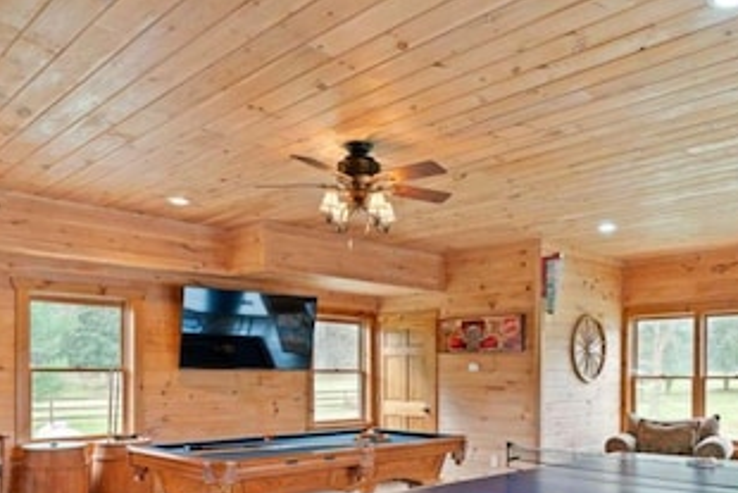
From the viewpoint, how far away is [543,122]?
3797 mm

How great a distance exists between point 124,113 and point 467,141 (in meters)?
1.81

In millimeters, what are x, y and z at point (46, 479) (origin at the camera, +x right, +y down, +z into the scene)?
(-2517, 1851, 5649)

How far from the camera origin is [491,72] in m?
3.21

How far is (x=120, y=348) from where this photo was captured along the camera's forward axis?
680 centimetres

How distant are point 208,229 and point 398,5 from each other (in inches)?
170

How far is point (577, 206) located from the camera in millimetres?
5612

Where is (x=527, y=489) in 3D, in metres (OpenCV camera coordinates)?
(0.80, 1.23, 3.42)

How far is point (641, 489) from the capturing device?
11.5 feet

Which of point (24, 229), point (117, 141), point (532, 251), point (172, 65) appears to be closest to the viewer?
point (172, 65)

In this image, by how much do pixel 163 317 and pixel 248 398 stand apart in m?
1.21

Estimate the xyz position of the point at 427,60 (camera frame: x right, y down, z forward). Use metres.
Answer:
(0.26, -0.75, 3.10)

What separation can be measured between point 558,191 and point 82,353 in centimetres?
441

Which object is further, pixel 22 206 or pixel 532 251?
pixel 532 251

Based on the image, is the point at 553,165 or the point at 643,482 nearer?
the point at 643,482

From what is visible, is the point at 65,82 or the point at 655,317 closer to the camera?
the point at 65,82

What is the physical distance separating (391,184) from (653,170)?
5.81 ft

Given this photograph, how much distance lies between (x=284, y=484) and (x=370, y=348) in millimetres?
4221

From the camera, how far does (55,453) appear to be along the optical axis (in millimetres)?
5664

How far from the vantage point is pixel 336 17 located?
109 inches

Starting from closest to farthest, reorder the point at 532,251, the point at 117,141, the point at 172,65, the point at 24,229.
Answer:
the point at 172,65
the point at 117,141
the point at 24,229
the point at 532,251

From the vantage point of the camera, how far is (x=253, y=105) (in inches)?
144

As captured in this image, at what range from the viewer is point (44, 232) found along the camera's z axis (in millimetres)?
5724
